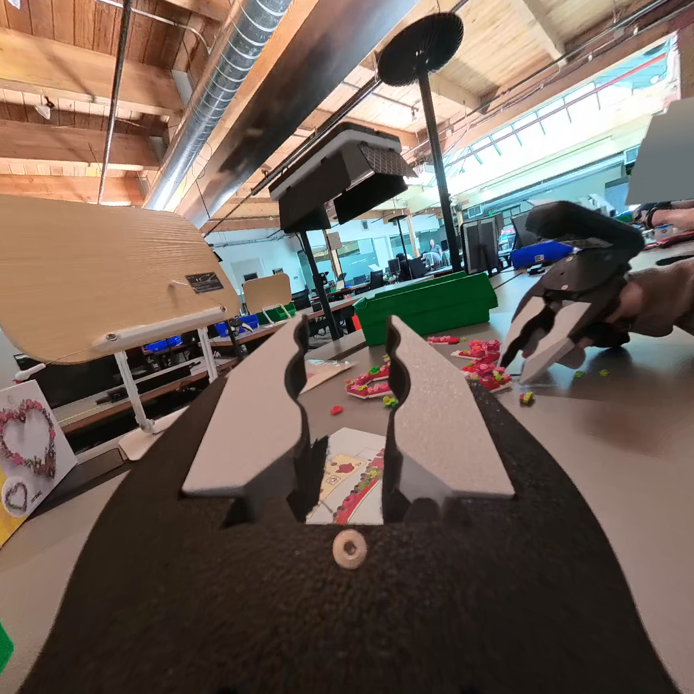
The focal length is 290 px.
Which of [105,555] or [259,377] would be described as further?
[259,377]

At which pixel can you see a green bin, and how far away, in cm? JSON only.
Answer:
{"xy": [428, 308], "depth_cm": 61.8}

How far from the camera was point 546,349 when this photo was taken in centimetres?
29.8

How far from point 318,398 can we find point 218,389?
1.186 feet

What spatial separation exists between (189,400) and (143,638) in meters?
1.81

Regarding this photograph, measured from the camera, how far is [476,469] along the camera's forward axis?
67 mm

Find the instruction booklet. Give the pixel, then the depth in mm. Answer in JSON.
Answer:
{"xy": [349, 477], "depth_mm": 238}

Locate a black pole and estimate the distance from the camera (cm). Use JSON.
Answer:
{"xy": [439, 169], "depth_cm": 152.5}

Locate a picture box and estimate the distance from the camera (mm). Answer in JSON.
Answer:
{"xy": [26, 443], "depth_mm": 357}

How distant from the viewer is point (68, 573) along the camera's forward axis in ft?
0.74

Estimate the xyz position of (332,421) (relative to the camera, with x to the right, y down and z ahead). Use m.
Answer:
(-0.018, 0.091, 0.355)

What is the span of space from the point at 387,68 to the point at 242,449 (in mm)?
1978

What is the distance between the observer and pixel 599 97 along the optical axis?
4.83m

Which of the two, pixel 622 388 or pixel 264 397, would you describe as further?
pixel 622 388

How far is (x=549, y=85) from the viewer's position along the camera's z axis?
15.332 ft

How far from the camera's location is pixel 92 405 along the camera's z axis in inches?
58.41

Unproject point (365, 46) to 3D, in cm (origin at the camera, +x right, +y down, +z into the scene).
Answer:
(12.7, -201.3, 195.3)

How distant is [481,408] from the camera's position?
0.271ft

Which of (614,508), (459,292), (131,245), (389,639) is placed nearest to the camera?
(389,639)

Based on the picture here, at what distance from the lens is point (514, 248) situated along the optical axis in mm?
2893

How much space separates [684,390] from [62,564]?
0.53m
